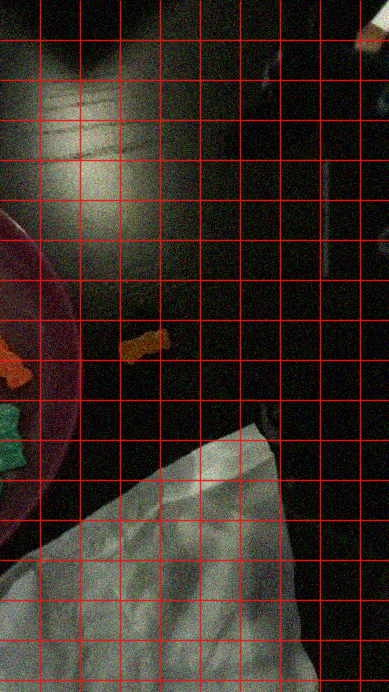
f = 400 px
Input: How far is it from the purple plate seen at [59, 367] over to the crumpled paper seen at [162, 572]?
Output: 5 inches.
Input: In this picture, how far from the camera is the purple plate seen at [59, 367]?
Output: 7 inches.
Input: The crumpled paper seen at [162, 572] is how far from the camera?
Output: 8 inches.
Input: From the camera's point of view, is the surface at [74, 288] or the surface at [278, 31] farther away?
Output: The surface at [278, 31].
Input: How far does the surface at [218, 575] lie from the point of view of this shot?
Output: 8 inches.
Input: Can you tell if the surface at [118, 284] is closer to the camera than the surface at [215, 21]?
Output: Yep.
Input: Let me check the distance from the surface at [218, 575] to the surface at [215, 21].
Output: 13 inches.
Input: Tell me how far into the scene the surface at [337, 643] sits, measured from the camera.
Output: 10 inches.
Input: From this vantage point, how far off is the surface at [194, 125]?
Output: 10 inches.
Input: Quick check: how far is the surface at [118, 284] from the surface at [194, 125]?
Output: 5 inches.
